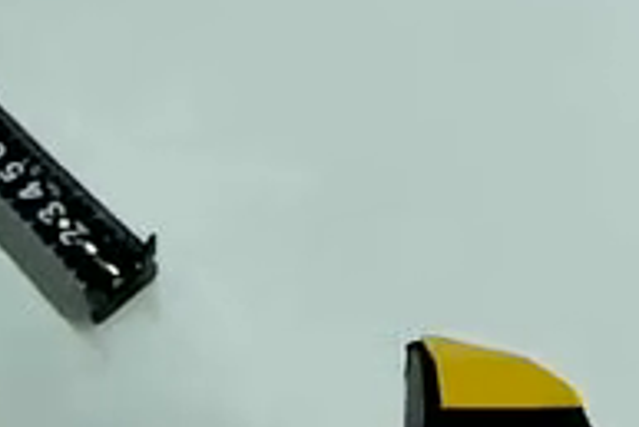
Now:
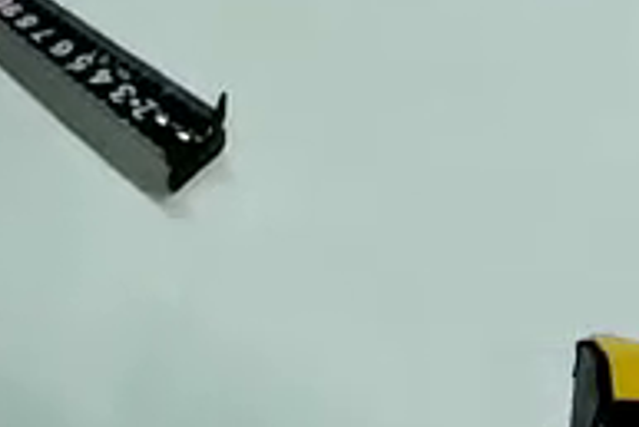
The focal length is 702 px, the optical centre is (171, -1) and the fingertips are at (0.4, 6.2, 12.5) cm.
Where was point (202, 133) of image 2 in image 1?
[130, 268]
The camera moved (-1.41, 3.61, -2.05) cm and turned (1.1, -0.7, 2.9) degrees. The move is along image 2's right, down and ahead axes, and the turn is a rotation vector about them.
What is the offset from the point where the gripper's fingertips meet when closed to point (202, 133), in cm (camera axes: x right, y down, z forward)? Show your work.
Same point in image 1: (130, 268)
Lens distortion: large, but it has little effect on this depth
Corrected for the turn = (130, 268) rotated by (-1.1, 0.7, -2.9) degrees = (152, 285)
Disparity in y = 285 - 133 = 152 px
Pixels from centre = 285 - (-1) = 286 px
Depth = (focal length * move down - pixels from centre * move ahead) / disparity = (702 * 3.61 - 286 * (-2.05)) / 152 = (2534.22 - (-586.3)) / 152 = 3120.52 / 152 = 20.5 cm
Right of the camera = (x - centre x) * depth / focal length = (202 - 171) * 20.5 / 702 = 0.9 cm
Down from the camera = (y - centre y) * depth / focal length = (133 - (-1)) * 20.5 / 702 = 3.9 cm
Offset = (right, down, depth) - fingertips = (0.9, 3.9, 20.5) - (0.4, 6.2, 12.5) = (0.5, -2.3, 8.0) cm
Is that point where the fingertips would close? no
